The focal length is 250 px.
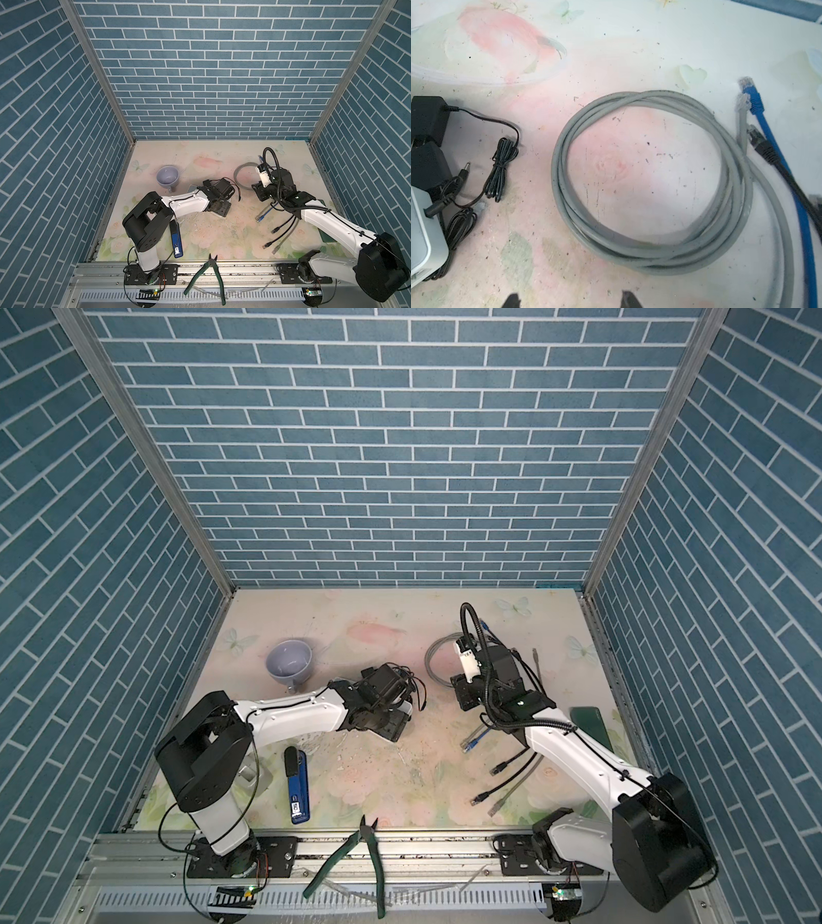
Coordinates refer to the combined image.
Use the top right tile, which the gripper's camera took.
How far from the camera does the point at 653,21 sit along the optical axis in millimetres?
382

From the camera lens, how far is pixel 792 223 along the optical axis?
278mm

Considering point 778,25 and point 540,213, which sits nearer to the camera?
point 540,213

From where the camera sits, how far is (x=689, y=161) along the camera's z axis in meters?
0.291

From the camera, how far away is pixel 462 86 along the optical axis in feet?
0.961

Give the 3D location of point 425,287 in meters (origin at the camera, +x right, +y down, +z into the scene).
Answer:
(-0.174, 0.115, 0.195)

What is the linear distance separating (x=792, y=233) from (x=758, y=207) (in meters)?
0.034

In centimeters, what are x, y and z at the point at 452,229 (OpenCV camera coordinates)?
(-15.9, 7.0, 21.4)

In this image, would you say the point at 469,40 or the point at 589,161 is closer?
the point at 589,161

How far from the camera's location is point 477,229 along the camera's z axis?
22.4 centimetres

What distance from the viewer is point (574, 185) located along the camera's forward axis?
260 mm

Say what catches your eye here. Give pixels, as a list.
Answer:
- grey cable coil [651, 180]

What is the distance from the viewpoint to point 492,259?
215mm

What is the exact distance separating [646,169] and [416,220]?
0.221 m

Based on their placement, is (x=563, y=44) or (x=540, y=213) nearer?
(x=540, y=213)

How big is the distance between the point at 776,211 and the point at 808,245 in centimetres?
3.4

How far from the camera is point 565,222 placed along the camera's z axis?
0.759 feet

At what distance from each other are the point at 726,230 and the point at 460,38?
1.306ft
